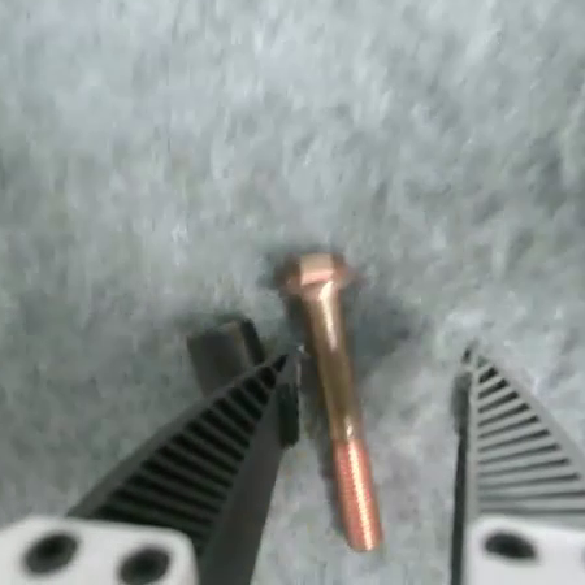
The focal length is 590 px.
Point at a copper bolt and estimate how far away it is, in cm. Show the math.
Pixel: (330, 390)
Opposite edges: (309, 253), (379, 536)
Apparent size = √((379 − 309)² + (536 − 253)²) = 292 px
True size ≈ 7.0 cm
Distance = focal length × true size / apparent size = 590 × 7.0 / 292 = 14.1 cm
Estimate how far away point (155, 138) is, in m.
0.162
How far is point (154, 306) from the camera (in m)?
0.159
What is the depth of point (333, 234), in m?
0.151
